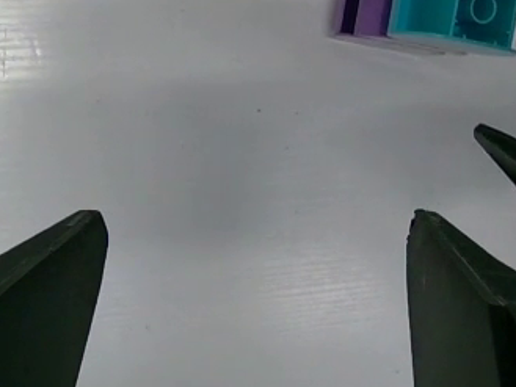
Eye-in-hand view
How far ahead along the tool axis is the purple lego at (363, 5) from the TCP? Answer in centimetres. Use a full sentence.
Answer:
Along where the gripper points, the separation between its tips and the purple lego at (363, 5) is 16.5 cm.
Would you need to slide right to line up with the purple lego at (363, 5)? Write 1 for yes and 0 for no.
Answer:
1
